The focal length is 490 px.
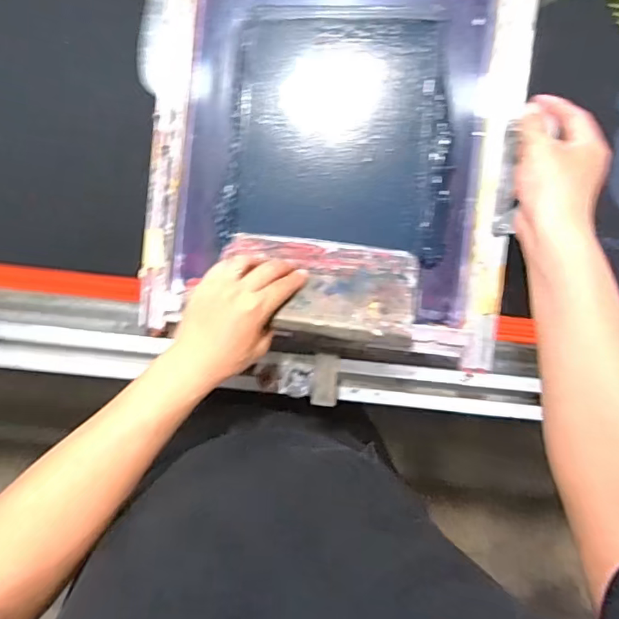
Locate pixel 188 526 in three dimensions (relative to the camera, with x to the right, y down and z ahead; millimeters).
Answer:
(-86, 150, 352)

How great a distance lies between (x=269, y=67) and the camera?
21.71 inches

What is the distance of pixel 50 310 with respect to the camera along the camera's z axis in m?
0.60

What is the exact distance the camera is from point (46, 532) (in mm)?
330

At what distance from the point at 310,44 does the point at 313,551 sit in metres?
0.51

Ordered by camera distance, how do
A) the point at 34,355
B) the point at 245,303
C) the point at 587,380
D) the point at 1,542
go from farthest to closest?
1. the point at 34,355
2. the point at 245,303
3. the point at 587,380
4. the point at 1,542

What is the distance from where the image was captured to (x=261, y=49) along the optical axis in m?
0.55

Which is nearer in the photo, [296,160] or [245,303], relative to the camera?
[245,303]

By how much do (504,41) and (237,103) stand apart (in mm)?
296

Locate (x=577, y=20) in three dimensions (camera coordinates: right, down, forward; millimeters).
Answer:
(321, -352, 596)

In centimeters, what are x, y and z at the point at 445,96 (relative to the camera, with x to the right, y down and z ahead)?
(14.8, -23.7, 53.8)

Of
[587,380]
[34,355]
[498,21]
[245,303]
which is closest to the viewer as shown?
[587,380]

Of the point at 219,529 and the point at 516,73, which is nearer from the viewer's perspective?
the point at 219,529

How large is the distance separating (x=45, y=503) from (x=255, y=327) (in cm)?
21.5

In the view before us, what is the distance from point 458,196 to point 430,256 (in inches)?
2.90

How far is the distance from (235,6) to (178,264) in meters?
0.32

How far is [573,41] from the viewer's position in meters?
0.61

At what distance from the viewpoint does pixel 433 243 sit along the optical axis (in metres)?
0.56

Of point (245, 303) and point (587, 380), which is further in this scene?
point (245, 303)

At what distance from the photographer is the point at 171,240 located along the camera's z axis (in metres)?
0.57

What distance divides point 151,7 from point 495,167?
435mm

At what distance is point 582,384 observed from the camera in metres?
0.41

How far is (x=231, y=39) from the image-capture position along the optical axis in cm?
54.9
